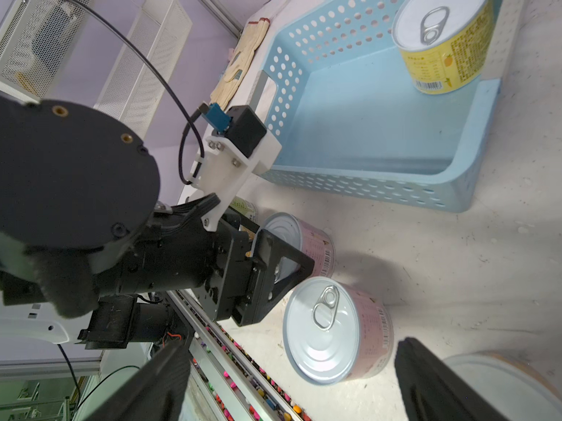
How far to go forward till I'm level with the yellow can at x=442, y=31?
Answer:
18 centimeters.
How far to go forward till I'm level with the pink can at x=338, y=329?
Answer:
7 centimeters.
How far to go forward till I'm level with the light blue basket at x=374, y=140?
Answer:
23 centimeters.
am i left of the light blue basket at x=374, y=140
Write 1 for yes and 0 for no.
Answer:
1
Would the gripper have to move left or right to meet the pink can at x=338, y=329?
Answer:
Right, as far as I can tell.
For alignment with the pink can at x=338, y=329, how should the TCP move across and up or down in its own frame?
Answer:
Aligning the claw with the pink can at x=338, y=329 in the gripper's own frame takes 4 centimeters to the right and 7 centimeters down.
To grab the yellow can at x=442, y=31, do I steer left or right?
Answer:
The answer is right.
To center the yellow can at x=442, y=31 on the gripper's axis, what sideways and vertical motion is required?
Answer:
It's 12 centimeters to the right and 12 centimeters up in the gripper's frame.
